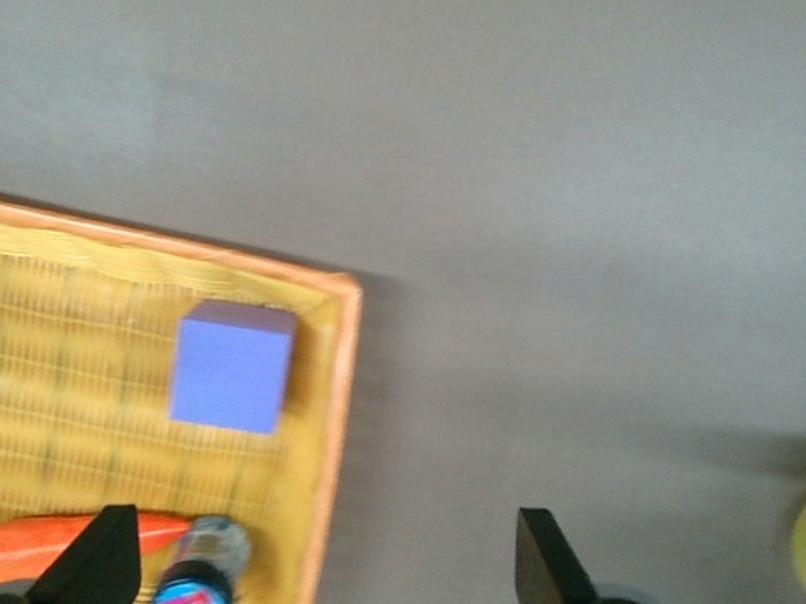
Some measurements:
Is my end effector aligned on the purple cube at (230, 366) inside 31 millimetres? (Y/N)

N

how should the end effector move to reach the small bottle at (194, 603), relative to itself
Use a full sentence.

The three-part move needed to put the fingertips on the small bottle at (194, 603) is 87 millimetres left, 123 millimetres down and 184 millimetres forward.

How far must you still advance to be level with the purple cube at (230, 366)? Use a full sentence.

In the pointing direction, the distance still to close between the jaws and the purple cube at (230, 366) is 195 millimetres.

